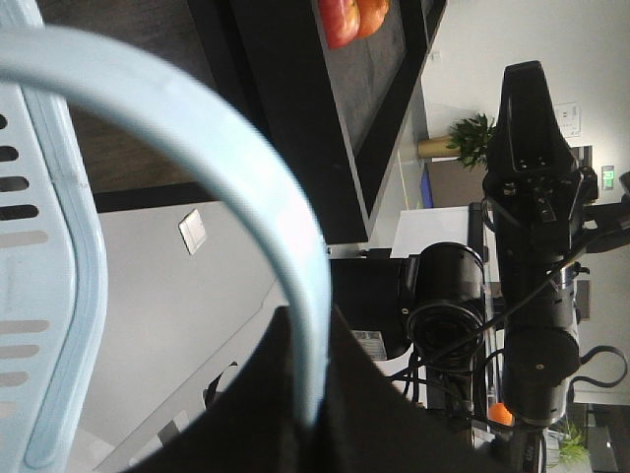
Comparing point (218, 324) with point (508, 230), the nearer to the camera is point (508, 230).
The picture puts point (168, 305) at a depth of 142.1 cm.
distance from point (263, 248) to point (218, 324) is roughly 165.4 cm
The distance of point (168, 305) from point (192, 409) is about 34.1 cm.
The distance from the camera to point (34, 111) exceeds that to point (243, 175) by 15.4 cm.
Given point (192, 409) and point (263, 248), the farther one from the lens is point (192, 409).
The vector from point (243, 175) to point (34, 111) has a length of 19.7 cm.
